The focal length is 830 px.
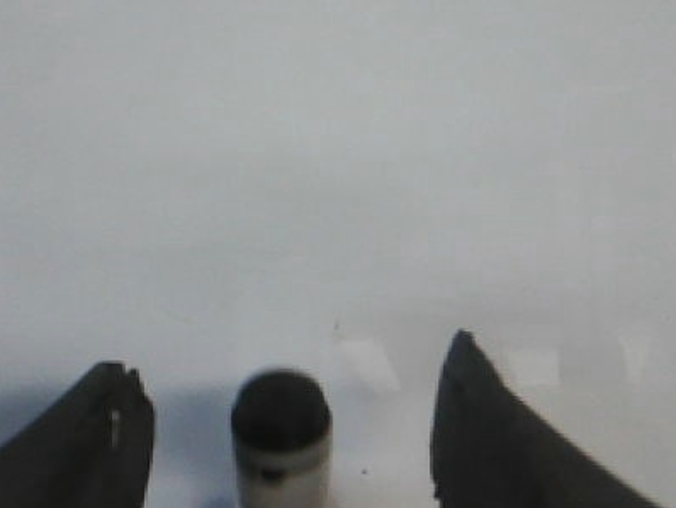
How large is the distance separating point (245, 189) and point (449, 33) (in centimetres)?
4.4

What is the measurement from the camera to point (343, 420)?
16.4cm

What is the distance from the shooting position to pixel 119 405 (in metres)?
0.113

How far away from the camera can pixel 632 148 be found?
15.3 centimetres

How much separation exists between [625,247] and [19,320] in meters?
0.112

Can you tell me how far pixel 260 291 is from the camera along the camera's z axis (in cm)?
15.0

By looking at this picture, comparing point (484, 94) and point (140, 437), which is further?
point (484, 94)

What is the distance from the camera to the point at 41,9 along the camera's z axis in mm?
132

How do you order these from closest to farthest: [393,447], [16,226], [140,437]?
[140,437] < [16,226] < [393,447]

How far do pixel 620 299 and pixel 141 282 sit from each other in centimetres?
9.0

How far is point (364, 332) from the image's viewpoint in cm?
15.6

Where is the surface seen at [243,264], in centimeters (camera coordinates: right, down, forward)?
(-1.7, 0.2, 14.7)

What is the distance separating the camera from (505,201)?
15.2cm

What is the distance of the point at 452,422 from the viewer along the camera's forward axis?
11.1 cm

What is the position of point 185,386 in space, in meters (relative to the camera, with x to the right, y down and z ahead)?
(-0.029, 0.025, 0.158)

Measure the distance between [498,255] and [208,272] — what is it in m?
0.053

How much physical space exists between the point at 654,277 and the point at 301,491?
0.255 ft

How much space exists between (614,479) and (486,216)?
6.9 cm

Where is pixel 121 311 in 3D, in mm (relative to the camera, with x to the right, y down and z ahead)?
(-39, 10, 150)

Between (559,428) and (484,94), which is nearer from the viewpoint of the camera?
(484,94)

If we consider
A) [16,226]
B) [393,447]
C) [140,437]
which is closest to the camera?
[140,437]

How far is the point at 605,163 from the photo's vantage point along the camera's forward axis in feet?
0.502

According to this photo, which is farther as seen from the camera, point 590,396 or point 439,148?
point 590,396
